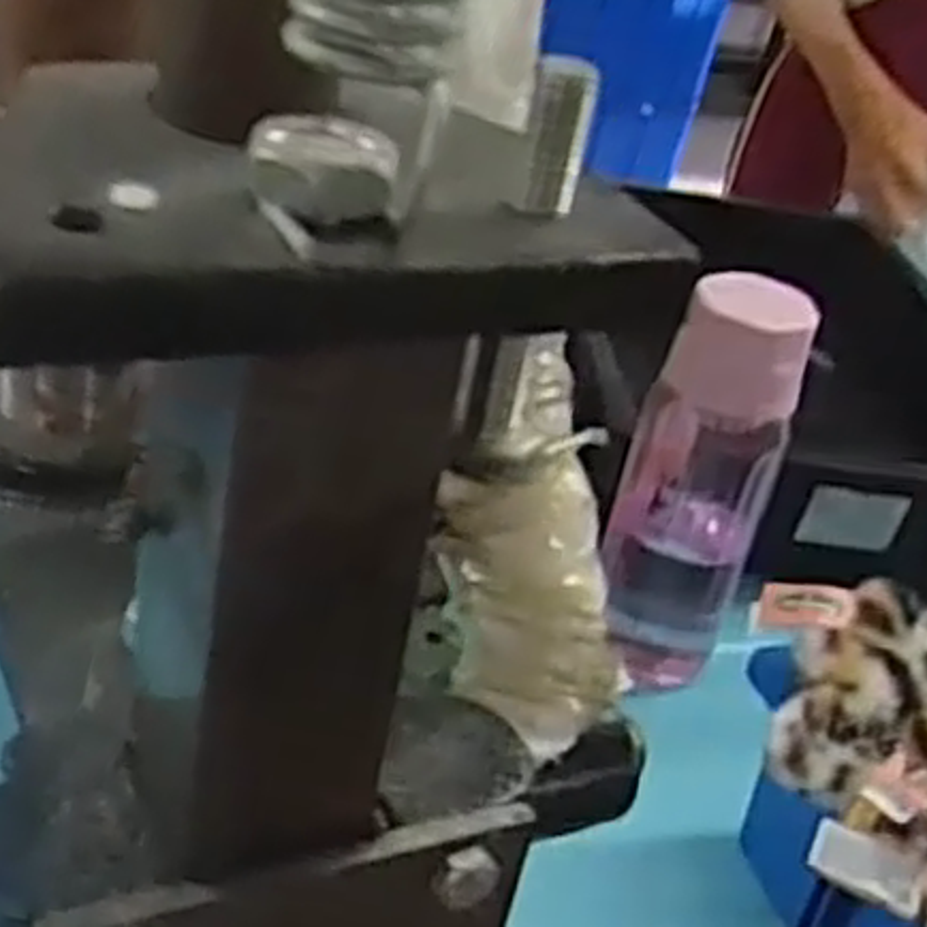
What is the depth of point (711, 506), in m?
0.73
